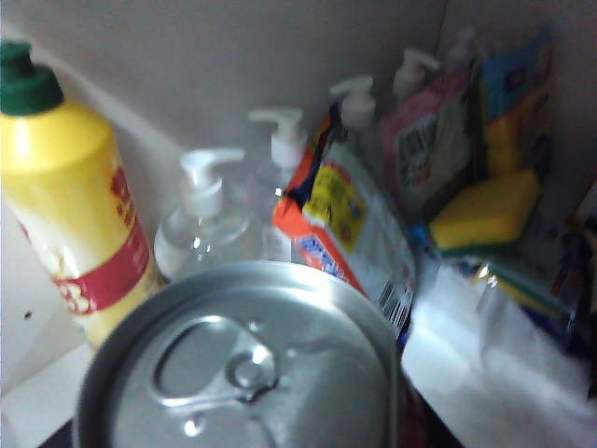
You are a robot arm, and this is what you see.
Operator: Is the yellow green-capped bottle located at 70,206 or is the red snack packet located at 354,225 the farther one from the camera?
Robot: the red snack packet
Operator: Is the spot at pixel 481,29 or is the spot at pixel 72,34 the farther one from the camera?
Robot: the spot at pixel 481,29
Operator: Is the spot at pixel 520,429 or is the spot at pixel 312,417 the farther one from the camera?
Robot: the spot at pixel 520,429
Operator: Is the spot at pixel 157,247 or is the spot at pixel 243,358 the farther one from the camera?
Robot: the spot at pixel 157,247
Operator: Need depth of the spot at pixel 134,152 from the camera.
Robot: 30.4 cm
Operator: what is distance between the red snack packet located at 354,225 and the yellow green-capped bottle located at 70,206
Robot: 19.1 cm
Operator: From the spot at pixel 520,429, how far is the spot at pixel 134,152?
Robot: 35.1 cm
